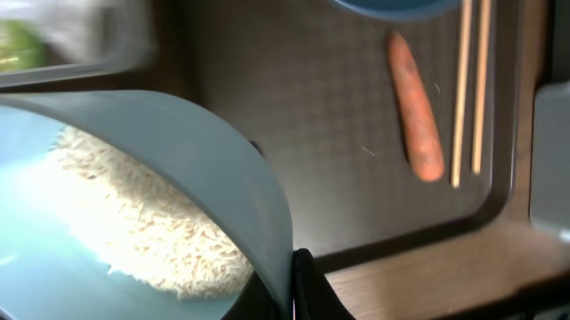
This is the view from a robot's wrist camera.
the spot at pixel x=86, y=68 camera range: 8 in
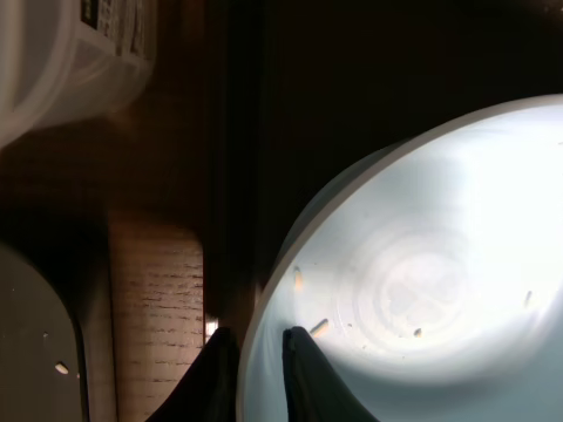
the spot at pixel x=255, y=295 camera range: 5 in
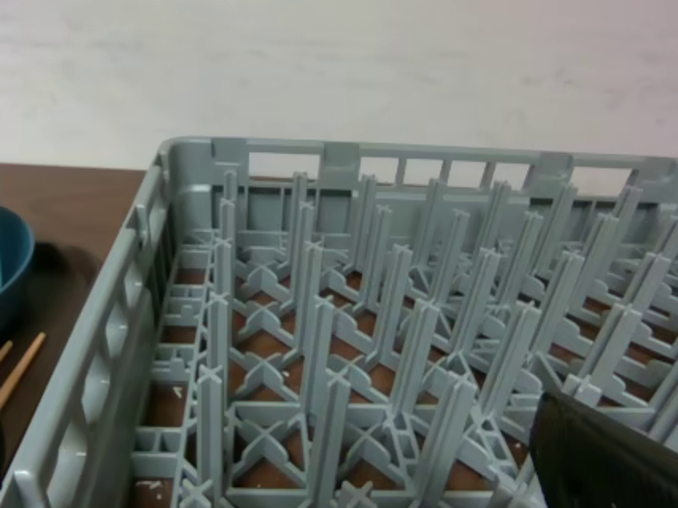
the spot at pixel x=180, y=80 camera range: 21 in
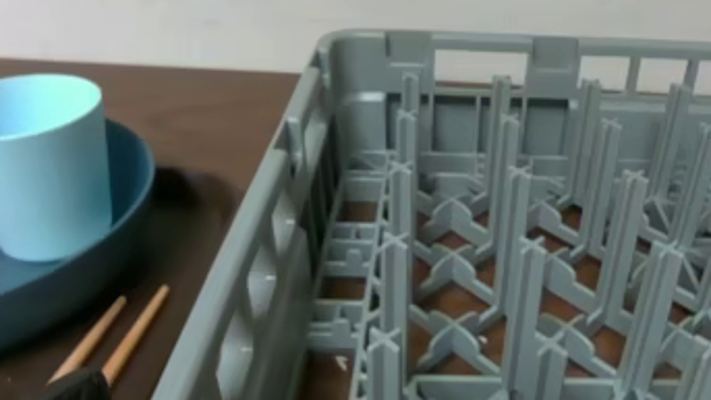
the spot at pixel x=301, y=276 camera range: 13 in
